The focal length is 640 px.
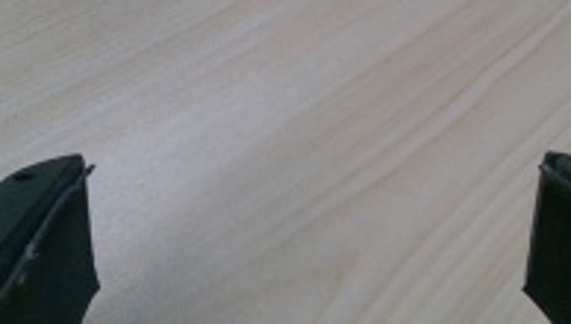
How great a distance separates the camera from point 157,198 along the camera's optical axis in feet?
0.49

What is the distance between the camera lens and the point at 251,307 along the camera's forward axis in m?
0.14

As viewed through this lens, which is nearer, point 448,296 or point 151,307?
point 151,307

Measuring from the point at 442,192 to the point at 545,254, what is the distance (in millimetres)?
81

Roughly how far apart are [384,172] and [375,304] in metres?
0.04

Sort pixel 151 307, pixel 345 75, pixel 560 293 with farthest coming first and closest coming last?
pixel 345 75
pixel 151 307
pixel 560 293

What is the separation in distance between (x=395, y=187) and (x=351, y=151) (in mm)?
15

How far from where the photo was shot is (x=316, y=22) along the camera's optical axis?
7.48 inches

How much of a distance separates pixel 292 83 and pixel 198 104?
2.8cm

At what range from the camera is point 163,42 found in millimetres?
170

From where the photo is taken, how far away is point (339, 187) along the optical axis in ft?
0.55

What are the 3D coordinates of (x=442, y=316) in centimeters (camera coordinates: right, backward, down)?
(3.9, -16.0, 3.8)

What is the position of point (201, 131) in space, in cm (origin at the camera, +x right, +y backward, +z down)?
(-2.2, -16.2, -0.8)

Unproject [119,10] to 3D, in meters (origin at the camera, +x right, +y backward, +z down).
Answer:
(-0.045, -0.170, -0.041)

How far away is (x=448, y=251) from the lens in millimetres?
169

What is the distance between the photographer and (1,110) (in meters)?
0.15

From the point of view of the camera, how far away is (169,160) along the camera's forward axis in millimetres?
155

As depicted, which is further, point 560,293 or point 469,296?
point 469,296

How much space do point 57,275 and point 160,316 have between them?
2.28 inches

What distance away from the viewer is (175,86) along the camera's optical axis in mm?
165

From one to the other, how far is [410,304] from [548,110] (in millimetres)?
86

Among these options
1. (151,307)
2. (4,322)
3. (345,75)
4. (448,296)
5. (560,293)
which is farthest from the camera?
(345,75)
